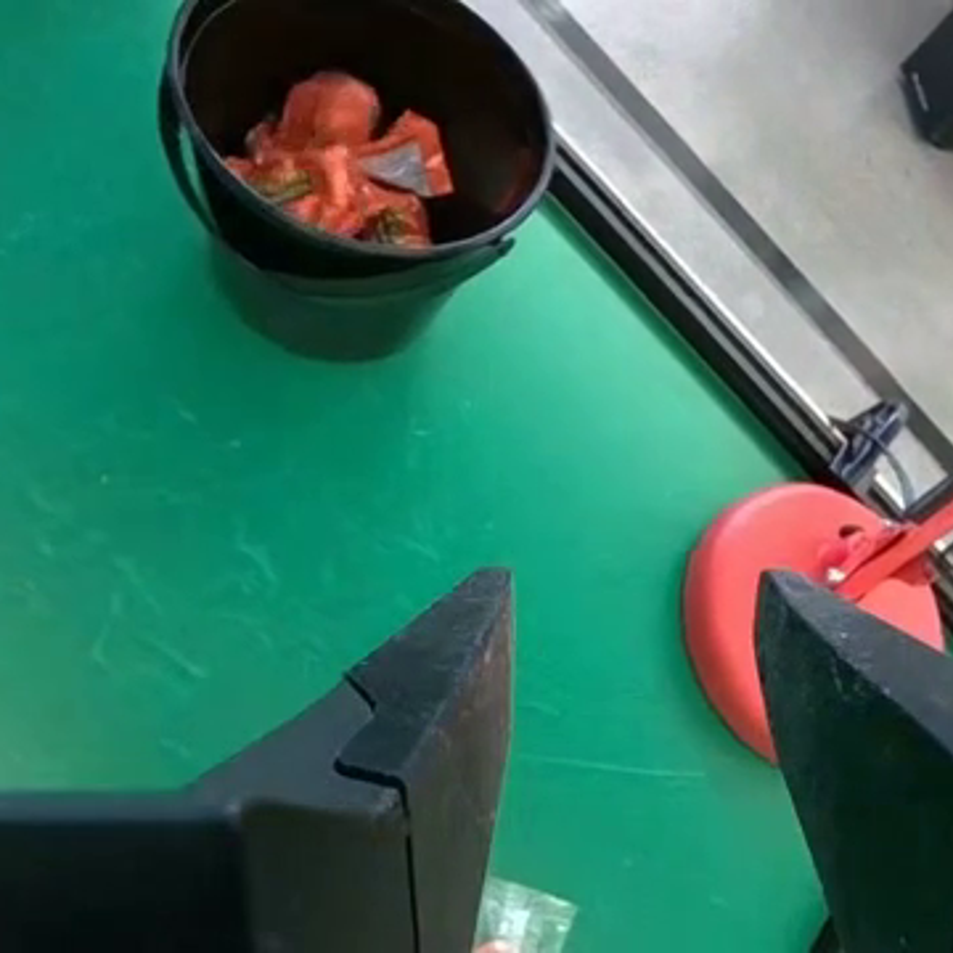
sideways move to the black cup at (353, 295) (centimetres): left 9.6
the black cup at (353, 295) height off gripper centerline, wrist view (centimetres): up 0.3
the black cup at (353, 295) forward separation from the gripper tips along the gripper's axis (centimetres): 23.7
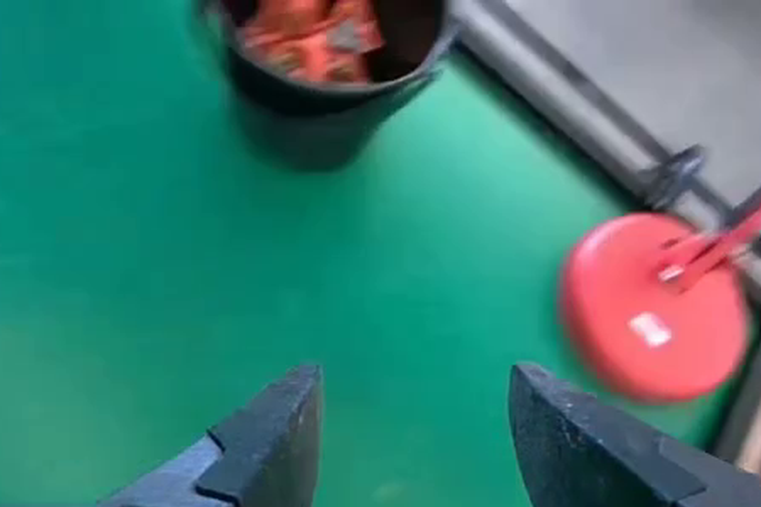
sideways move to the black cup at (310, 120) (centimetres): left 4.9
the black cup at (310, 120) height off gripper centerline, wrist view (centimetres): up 4.2
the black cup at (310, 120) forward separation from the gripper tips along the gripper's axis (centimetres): 23.3
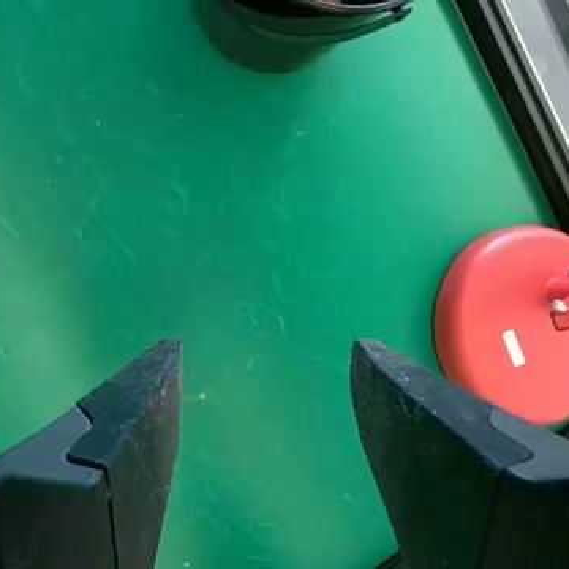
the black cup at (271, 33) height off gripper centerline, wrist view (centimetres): up 8.3
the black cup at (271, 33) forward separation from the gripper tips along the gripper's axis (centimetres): 20.4
